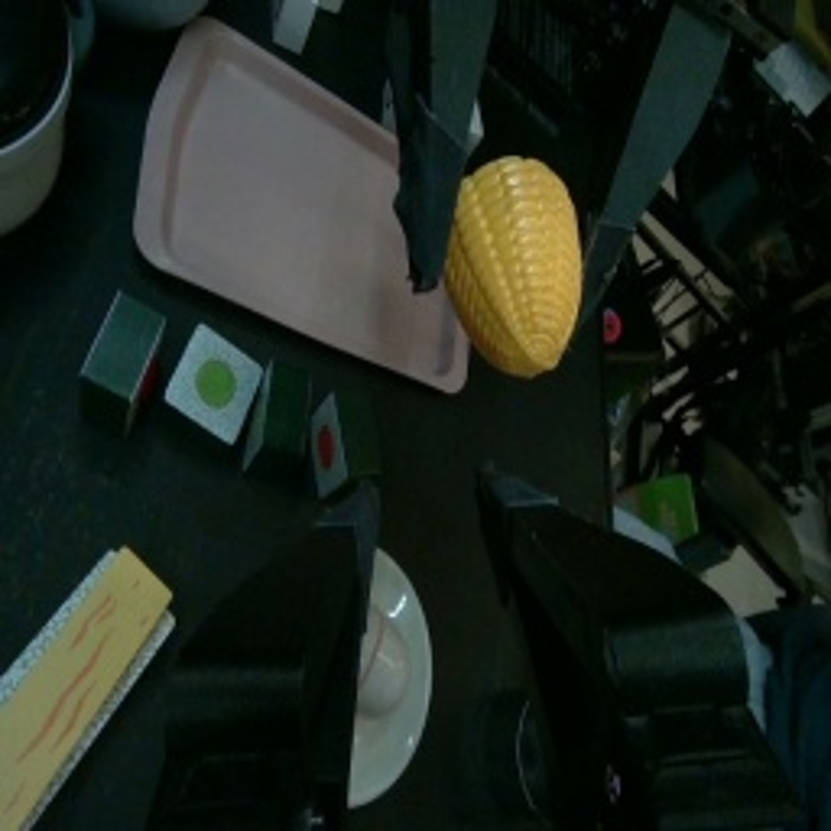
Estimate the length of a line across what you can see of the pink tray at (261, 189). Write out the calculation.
Real span ≈ 14.6 cm
Edge pixels: (273, 316), (364, 119)
Apparent span = √((364 − 273)² + (316 − 119)²) = 217 px
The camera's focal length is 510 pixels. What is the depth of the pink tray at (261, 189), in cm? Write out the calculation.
Depth = focal length × real span ÷ apparent span = 510 × 14.6 ÷ 217 = 34.3 cm
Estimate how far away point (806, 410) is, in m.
2.11
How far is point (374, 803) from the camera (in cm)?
26.0
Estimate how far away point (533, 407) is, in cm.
40.1
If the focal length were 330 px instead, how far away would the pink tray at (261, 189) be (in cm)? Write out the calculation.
Depth = focal length × real span ÷ apparent span = 330 × 14.6 ÷ 217 = 22.2 cm
